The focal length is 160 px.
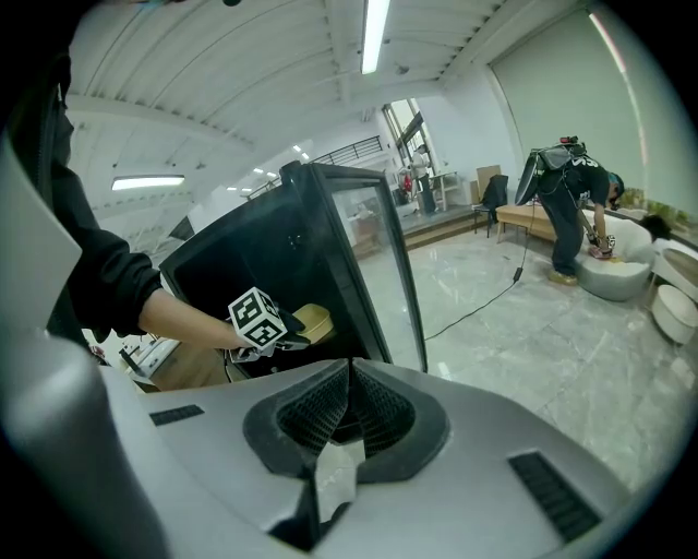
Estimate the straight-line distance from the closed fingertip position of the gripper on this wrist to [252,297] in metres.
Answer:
0.227

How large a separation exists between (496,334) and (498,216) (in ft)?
5.757

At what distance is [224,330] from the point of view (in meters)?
0.253

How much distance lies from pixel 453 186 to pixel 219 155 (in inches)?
176.09

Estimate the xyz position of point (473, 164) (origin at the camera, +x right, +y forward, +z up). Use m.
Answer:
(2.229, 2.225, 2.053)

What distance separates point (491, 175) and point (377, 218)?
3.132 meters

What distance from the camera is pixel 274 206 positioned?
257 mm

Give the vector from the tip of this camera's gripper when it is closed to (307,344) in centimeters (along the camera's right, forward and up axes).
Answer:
(-9.9, 26.9, -10.9)

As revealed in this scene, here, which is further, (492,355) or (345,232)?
(492,355)

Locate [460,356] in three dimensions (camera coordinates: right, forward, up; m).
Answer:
(0.681, 0.855, -0.488)

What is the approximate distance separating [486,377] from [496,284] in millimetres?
928

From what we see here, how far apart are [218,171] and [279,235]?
3.846 metres

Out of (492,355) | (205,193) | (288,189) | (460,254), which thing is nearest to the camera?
(288,189)

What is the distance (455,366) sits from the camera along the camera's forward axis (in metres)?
0.821

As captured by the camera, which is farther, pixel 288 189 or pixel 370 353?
pixel 370 353

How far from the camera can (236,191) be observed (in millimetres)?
3434

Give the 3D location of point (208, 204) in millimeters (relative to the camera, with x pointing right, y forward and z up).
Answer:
(-3314, 2966, 1703)

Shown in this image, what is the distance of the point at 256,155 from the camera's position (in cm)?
268.7

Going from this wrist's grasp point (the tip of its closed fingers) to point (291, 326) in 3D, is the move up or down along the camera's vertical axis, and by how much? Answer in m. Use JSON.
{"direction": "down", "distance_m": 0.071}

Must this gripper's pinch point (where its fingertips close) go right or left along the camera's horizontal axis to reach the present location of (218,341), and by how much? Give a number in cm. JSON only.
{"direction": "left", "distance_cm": 23.6}

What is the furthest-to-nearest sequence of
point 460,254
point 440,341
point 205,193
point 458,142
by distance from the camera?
point 205,193
point 458,142
point 460,254
point 440,341

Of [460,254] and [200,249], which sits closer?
[200,249]

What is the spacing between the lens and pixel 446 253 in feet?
6.858

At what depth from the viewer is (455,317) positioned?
1.141m

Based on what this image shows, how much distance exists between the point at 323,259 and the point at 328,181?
4.81 inches

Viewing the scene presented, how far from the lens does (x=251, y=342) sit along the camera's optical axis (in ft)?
0.837

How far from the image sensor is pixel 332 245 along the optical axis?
251 millimetres
